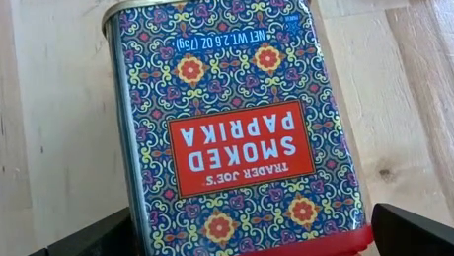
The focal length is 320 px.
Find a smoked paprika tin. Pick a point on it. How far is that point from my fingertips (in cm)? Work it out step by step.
Where the fingertips would meet: at (266, 222), depth ~ 10.9 cm
Smoked paprika tin: at (247, 206), depth ~ 8.1 cm
Ahead = object depth - fingertip depth = 8.1 - 10.9 = -2.8 cm
Right of the fingertips ~ -0.8 cm
Down from the fingertips ~ -0.9 cm
Straight-line distance = sqrt(ahead**2 + right**2 + down**2) = sqrt((-2.8)**2 + (-0.8)**2 + (-0.9)**2) = 3.0 cm
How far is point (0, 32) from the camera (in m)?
0.137
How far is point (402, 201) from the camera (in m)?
0.137
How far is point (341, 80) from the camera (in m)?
0.144
